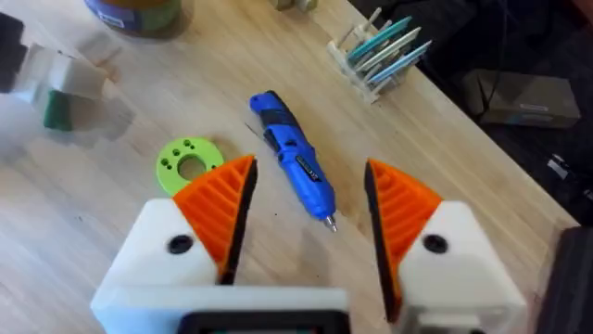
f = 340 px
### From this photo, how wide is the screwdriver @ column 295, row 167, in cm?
Roughly 5.1 cm.

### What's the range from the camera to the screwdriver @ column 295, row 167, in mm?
469 mm, roughly.

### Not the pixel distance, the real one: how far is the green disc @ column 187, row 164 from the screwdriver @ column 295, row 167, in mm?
My estimate is 149 mm.

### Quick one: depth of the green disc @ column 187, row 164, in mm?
Roughly 470 mm from the viewpoint.

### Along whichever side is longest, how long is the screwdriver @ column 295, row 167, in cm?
That's around 21.9 cm.

